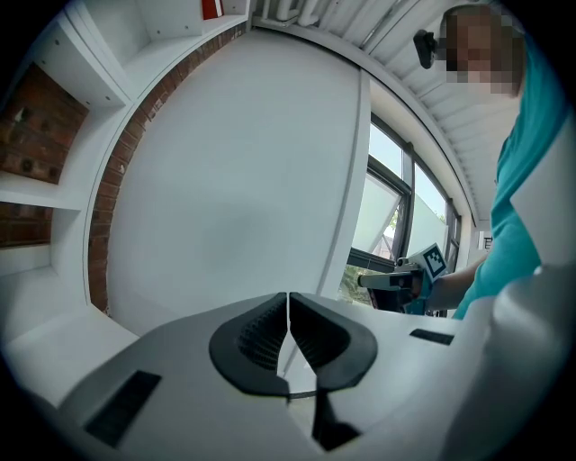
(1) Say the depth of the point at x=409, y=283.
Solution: ~20 cm
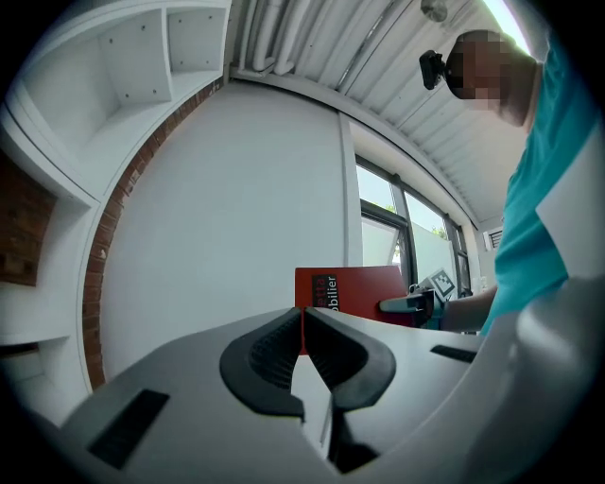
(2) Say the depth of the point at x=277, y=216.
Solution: ~59 cm
